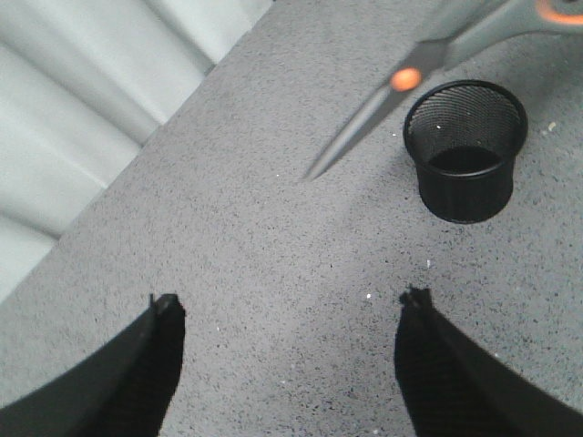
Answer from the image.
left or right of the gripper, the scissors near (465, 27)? right
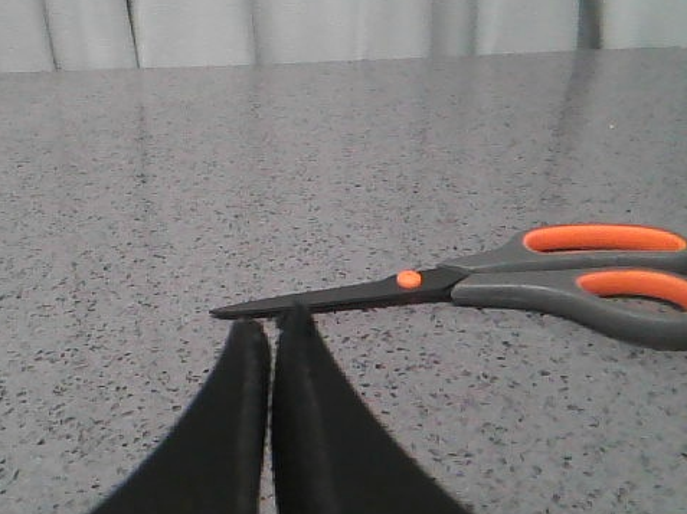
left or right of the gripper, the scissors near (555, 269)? right
